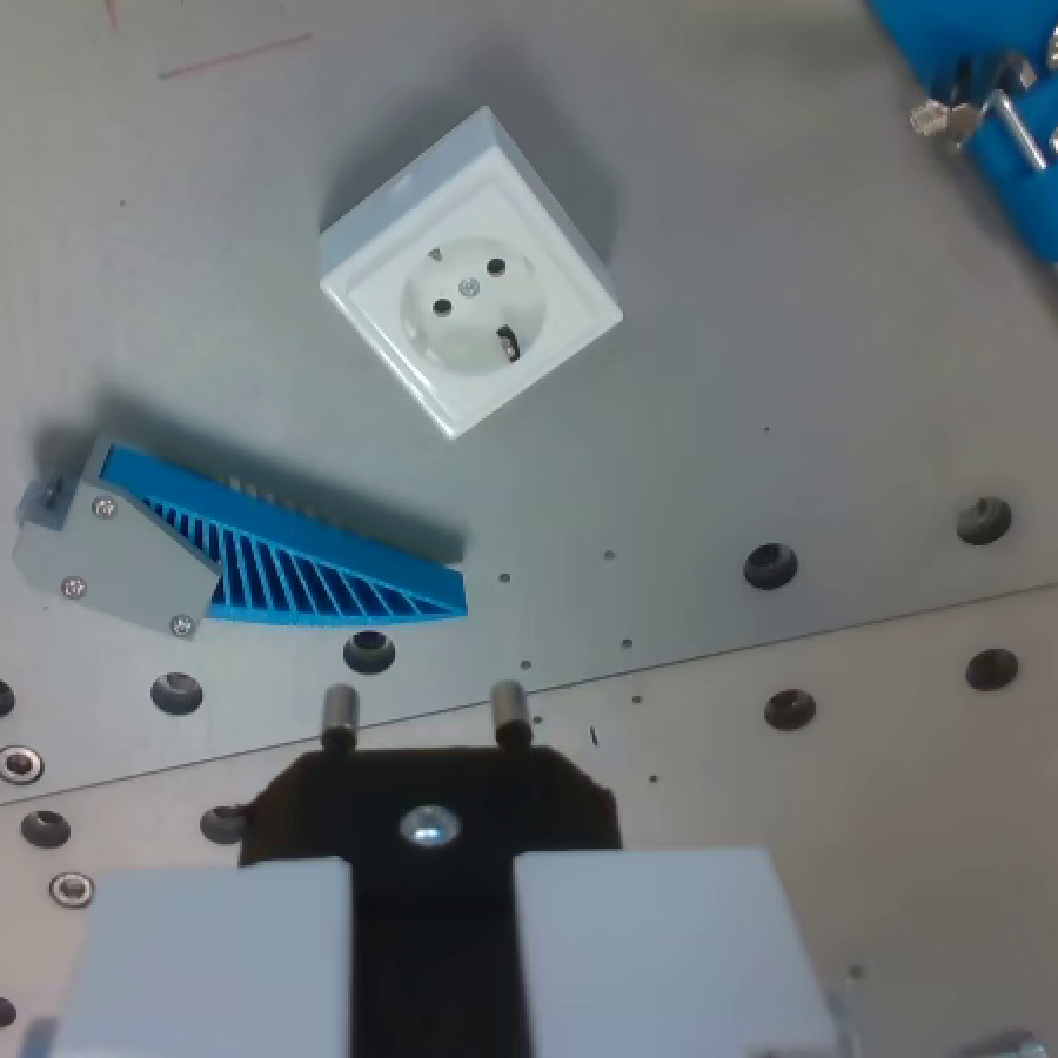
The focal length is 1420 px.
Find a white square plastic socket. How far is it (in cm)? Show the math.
Location: (464, 271)
Opposite edges: (392, 180), (537, 377)
Size in pixels = sqrt((537 - 392)^2 + (377 - 180)^2) = 245 px
Physical size: about 6.9 cm
Distance from the camera = focal length * physical size / size in pixels = 1420 * 6.9 / 245 = 40.0 cm
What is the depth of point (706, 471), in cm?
46.6
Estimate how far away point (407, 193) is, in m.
0.392
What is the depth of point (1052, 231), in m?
0.411
